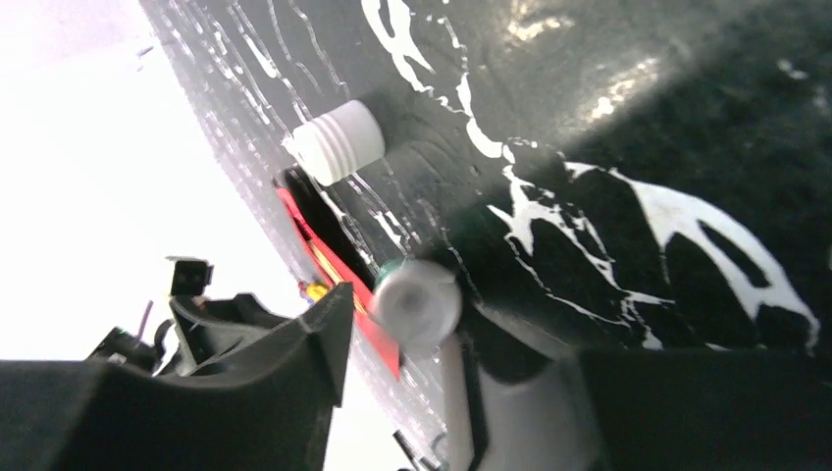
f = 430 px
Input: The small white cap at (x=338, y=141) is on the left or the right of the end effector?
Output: left
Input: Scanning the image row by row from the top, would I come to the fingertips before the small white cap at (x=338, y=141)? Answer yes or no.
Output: No
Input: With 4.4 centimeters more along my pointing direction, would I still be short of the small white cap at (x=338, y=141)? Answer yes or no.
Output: No
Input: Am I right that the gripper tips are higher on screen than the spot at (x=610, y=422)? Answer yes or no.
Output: Yes
